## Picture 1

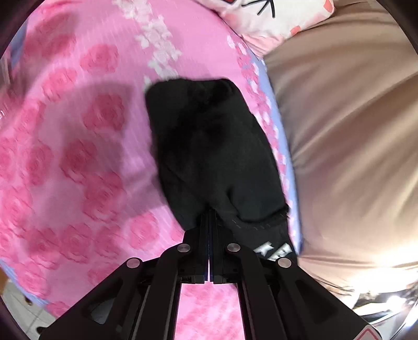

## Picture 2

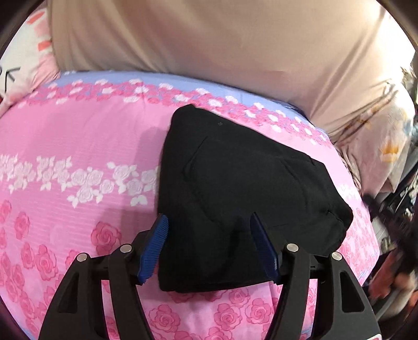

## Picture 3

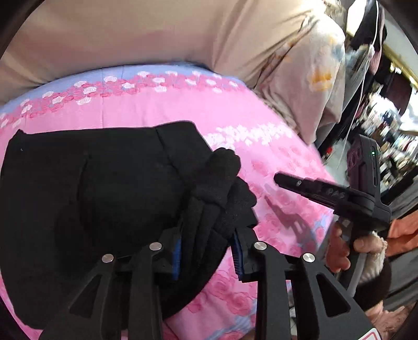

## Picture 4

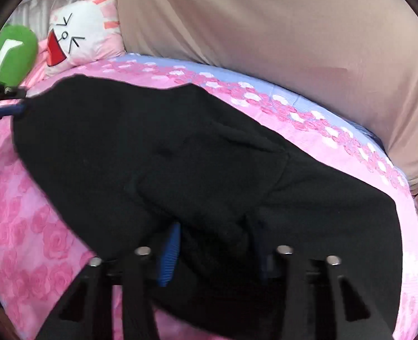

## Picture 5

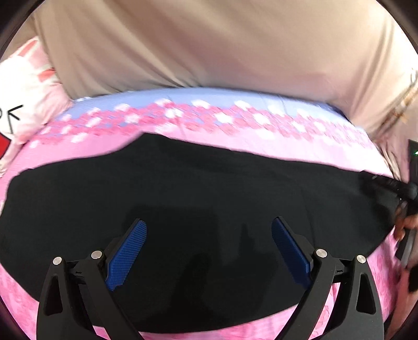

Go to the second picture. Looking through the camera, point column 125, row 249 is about 7 cm away.
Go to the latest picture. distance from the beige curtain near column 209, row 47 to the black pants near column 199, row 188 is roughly 34 cm
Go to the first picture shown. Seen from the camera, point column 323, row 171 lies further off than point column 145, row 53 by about 33 cm.
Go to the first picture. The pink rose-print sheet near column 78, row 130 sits 9 cm from the camera.
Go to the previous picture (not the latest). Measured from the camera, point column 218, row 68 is 44 cm away.
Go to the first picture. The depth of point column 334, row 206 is 45 cm.
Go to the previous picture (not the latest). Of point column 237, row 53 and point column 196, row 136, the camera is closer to point column 196, row 136.
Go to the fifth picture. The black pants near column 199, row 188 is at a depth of 19 cm.
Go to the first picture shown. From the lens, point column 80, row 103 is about 9 cm away.
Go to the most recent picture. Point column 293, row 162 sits 25 cm from the camera.
